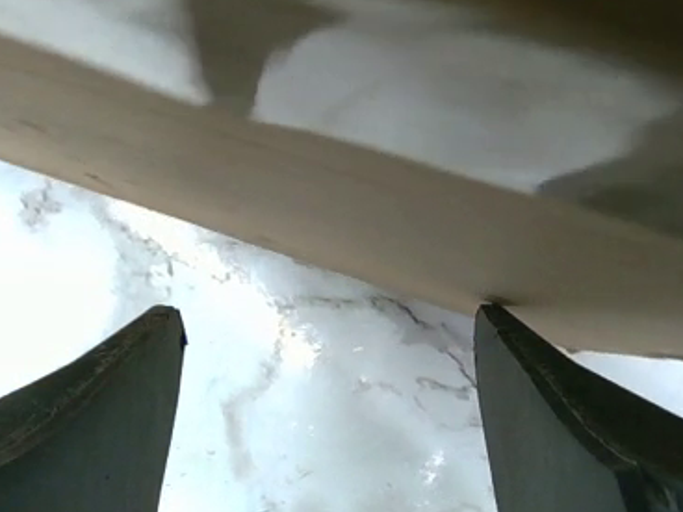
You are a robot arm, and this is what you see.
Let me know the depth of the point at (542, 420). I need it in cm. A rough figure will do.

10

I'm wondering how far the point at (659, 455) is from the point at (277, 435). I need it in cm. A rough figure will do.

16

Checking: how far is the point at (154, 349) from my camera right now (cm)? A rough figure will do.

14

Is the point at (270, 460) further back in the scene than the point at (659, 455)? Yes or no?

Yes.

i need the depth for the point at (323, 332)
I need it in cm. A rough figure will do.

23

